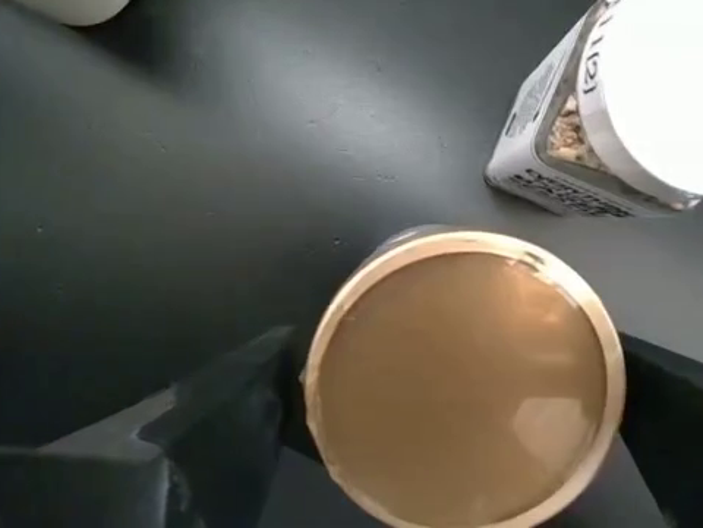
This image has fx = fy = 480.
Give me the fingertip distance to the brown-lidded jar seen at (462, 377). In m, please.
Answer: 0.015
